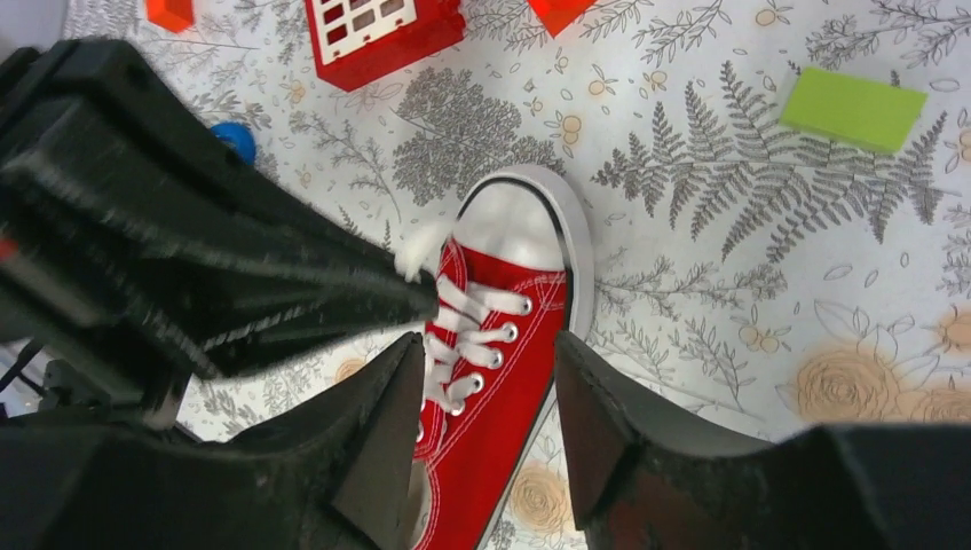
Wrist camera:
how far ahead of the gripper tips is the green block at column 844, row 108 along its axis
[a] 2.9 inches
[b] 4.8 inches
b
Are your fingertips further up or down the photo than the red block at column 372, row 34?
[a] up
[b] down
b
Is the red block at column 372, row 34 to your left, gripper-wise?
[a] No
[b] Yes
b
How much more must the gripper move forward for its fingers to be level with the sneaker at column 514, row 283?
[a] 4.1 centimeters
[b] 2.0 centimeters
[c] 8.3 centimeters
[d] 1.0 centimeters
c
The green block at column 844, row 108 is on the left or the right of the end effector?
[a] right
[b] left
a
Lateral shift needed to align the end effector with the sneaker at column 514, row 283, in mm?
13 millimeters to the right.
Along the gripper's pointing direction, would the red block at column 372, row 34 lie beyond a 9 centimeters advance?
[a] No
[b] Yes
b
